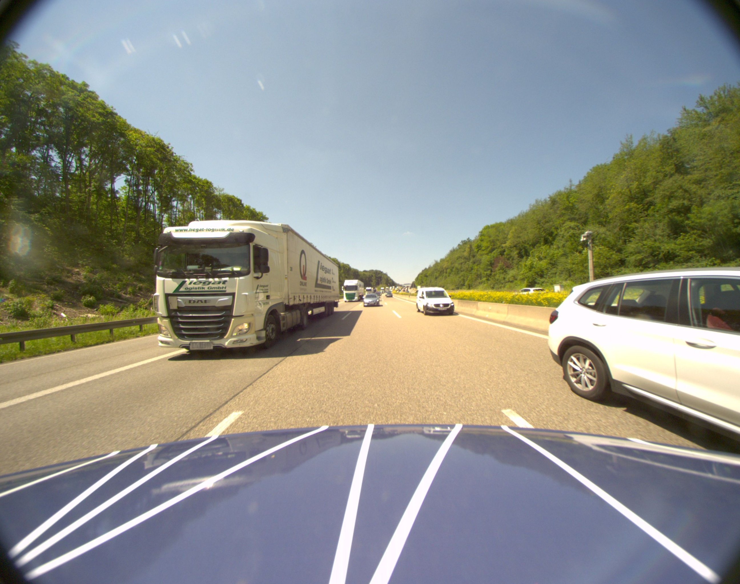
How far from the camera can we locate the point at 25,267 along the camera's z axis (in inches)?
852

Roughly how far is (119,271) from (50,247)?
5.48 m

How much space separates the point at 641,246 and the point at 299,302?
4471 centimetres

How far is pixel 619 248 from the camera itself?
3770 cm

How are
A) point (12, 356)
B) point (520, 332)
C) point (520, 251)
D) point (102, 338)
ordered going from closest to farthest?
point (520, 332), point (12, 356), point (102, 338), point (520, 251)

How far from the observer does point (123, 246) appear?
3776 centimetres

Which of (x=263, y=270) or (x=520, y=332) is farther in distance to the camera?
(x=263, y=270)

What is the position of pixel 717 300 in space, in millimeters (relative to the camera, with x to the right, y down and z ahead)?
(4216, 76, 3171)

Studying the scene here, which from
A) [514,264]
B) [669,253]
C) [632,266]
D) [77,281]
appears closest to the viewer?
[77,281]

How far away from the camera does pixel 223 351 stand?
635 cm

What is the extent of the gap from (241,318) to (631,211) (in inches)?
2168

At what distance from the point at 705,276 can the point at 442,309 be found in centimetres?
3111

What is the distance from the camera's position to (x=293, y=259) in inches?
382

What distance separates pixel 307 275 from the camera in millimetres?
11768

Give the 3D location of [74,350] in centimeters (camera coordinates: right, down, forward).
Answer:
(-996, 187, 873)

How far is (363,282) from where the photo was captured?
57.2 m

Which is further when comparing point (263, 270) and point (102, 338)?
point (102, 338)

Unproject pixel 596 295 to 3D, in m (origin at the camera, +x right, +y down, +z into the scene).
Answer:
(3.07, 0.01, 3.55)

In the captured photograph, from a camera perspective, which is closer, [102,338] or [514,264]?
[102,338]

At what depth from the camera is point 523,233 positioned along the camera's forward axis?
7251 centimetres

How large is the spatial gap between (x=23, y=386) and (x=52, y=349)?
4.70m

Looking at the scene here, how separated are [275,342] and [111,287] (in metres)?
27.2

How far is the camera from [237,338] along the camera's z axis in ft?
24.8
